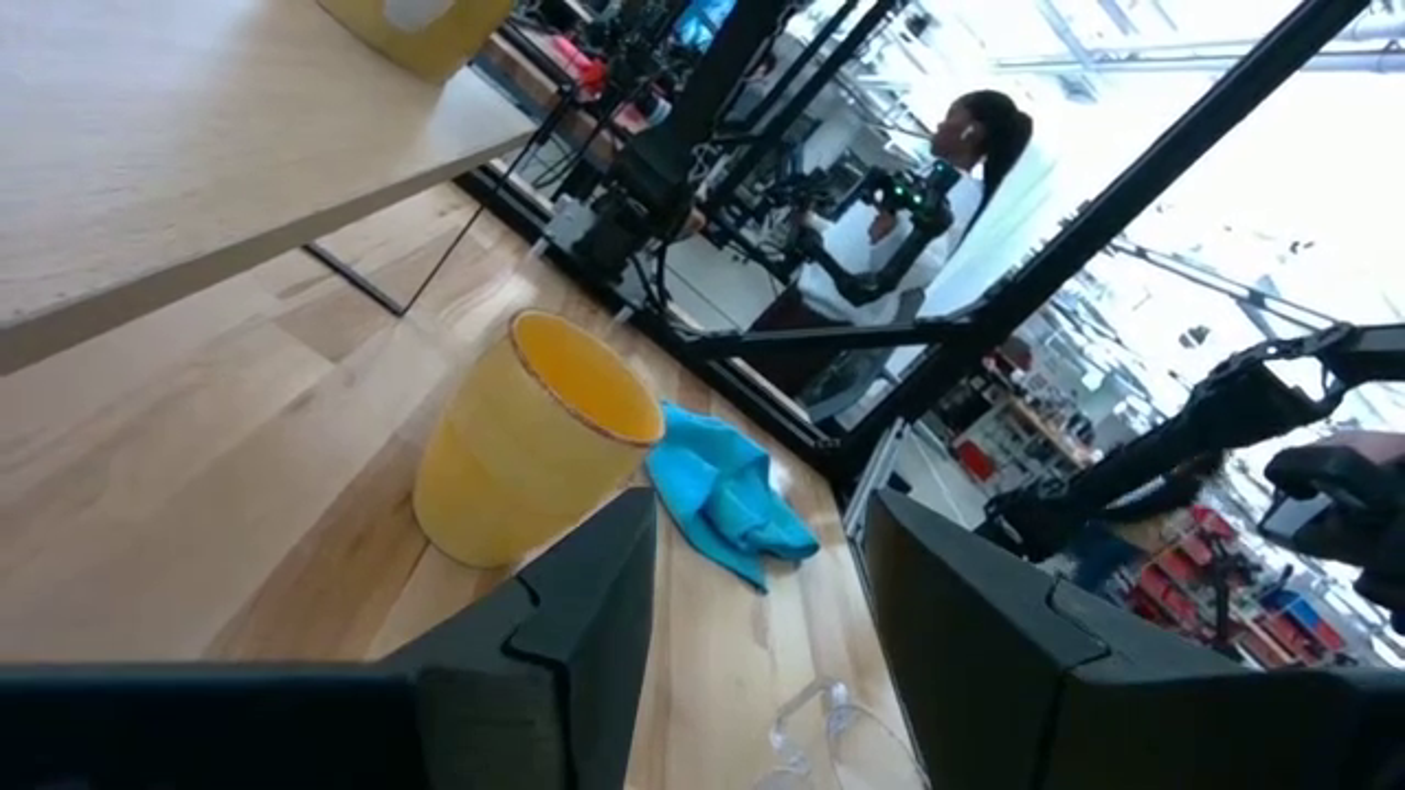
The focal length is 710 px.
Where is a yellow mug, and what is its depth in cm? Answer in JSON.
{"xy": [549, 429], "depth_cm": 29.5}
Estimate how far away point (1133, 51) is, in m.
3.749
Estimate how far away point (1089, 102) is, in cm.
390.1
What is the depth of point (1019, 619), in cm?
6.6
